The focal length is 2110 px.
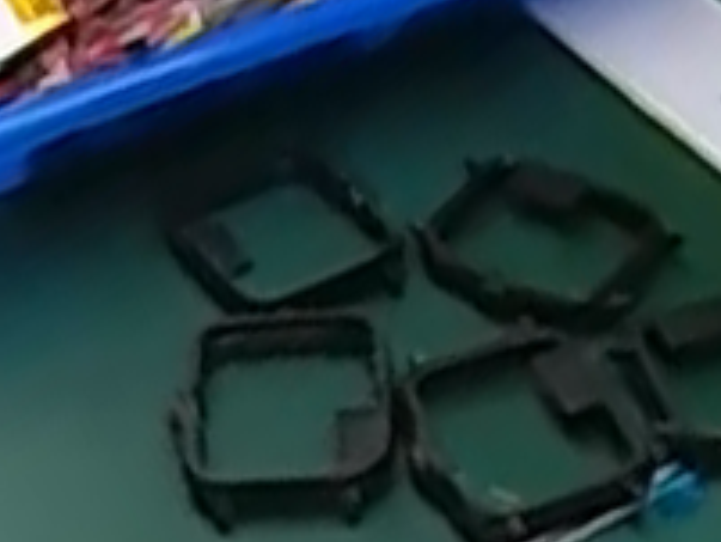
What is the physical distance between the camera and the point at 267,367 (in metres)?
0.39

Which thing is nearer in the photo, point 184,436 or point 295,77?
point 184,436

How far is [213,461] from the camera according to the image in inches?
14.59

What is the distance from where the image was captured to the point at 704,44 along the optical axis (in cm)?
45.6

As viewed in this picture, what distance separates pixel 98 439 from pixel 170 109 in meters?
0.08

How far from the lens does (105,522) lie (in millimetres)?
365

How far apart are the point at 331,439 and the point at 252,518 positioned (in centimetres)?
2.2

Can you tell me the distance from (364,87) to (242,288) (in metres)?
0.06

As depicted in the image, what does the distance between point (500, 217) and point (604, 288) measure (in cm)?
3.1

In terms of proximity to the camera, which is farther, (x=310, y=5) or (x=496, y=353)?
(x=310, y=5)

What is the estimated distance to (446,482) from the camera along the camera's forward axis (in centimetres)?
35.9

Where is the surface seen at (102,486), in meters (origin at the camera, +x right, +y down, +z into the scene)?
(-0.044, 0.037, 0.369)

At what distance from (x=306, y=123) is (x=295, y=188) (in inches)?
0.53

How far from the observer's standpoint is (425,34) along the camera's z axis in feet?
1.46

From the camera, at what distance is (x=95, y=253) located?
418mm

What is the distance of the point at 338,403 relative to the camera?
38.1cm

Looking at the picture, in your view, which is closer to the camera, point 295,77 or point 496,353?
point 496,353

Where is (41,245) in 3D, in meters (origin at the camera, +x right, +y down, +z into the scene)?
(-0.062, -0.005, 0.420)

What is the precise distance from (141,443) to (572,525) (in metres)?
0.08

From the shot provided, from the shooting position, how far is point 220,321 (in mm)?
396

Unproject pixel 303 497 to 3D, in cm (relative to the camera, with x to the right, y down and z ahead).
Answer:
(-1.0, 3.8, 36.3)
